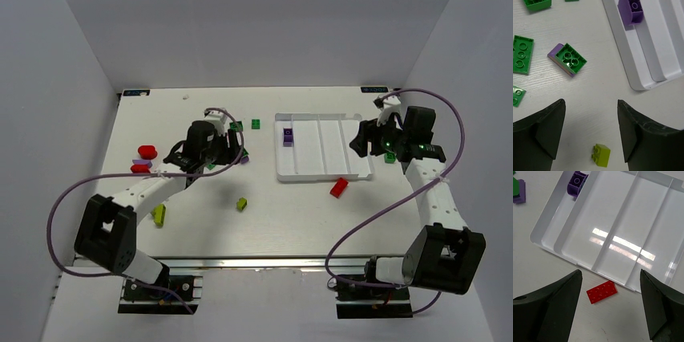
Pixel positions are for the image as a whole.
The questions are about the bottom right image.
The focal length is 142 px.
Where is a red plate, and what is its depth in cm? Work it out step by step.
Position in the image: (601, 292)
Opposite edges: (589, 297), (615, 285)
Apparent span = √((615 - 589)² + (297 - 285)²) = 29 px
Real span ≈ 6.5 cm
Distance = focal length × real span / apparent span = 142 × 6.5 / 29 = 31.8 cm
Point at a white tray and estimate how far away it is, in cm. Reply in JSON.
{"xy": [653, 222], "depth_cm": 33.5}
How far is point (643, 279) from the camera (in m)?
0.14
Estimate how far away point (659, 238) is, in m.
0.33
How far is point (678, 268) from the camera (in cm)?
32.1
